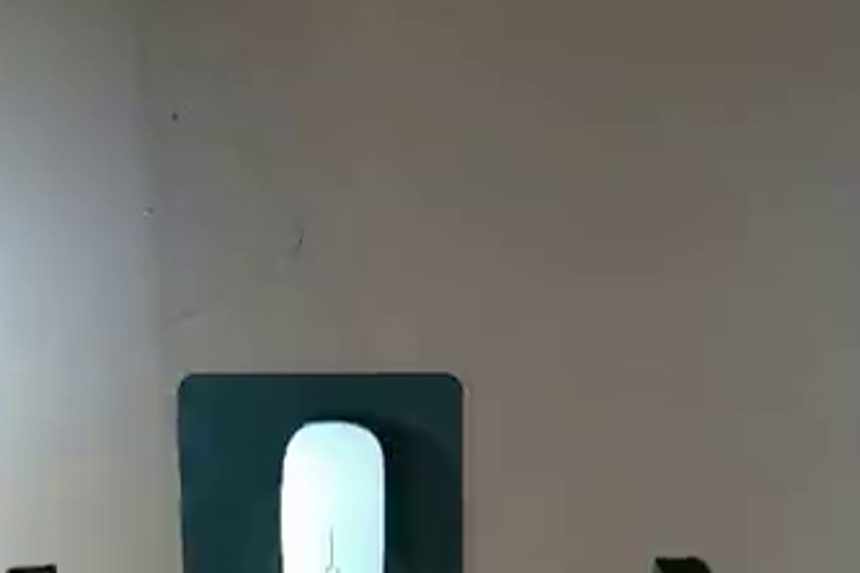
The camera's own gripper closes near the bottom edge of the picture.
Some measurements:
State whether the white mouse appears left or right of the gripper. Answer in a sentence.
Answer: To center on the white mouse, the arm must translate left.
Along the approach vector, what's the offset from the TCP to the white mouse in cm? Answer in a sentence.
Answer: Along where the gripper points, the separation between its tips and the white mouse is 38.9 centimetres.
